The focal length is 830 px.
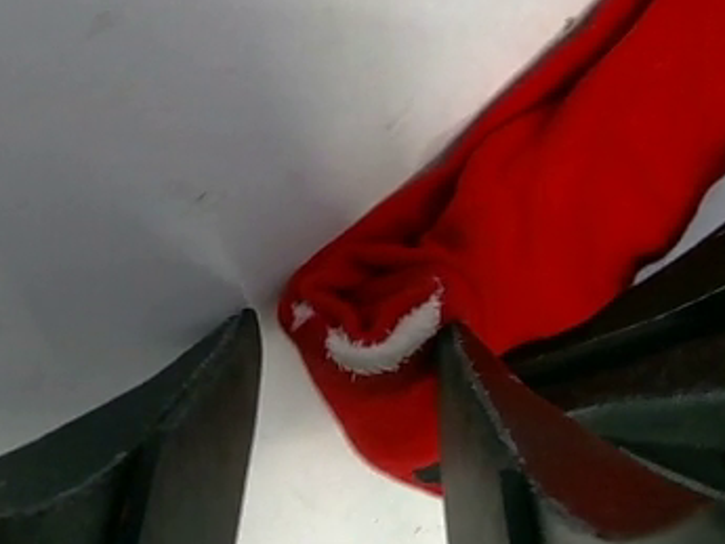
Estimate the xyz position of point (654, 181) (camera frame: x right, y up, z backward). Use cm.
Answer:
(6.2, 1.9, -17.3)

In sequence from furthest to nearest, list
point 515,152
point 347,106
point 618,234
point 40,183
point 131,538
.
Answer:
1. point 618,234
2. point 515,152
3. point 347,106
4. point 40,183
5. point 131,538

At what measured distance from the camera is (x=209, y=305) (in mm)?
143

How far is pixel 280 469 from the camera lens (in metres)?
0.189

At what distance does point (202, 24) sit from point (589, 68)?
0.082 m

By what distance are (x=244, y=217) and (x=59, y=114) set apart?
0.037m

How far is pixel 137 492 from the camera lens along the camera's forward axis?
79 millimetres

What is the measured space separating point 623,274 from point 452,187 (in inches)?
1.99

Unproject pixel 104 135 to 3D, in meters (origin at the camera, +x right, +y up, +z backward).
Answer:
(-0.035, 0.018, -0.110)

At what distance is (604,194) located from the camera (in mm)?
169

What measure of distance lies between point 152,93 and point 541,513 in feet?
0.247

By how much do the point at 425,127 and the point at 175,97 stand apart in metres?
0.049

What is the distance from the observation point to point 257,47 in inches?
4.54

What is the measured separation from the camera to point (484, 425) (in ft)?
0.309

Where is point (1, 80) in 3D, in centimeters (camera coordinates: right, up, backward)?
(-4.3, 2.3, -9.8)

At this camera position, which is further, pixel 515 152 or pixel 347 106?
pixel 515 152

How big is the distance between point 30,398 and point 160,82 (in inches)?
2.24

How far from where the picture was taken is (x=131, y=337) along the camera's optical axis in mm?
137

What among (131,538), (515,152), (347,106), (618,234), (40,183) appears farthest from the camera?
(618,234)

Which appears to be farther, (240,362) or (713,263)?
(713,263)

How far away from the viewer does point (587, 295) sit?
0.180m

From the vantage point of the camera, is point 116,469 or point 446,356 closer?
point 116,469

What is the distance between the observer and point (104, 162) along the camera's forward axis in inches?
4.45
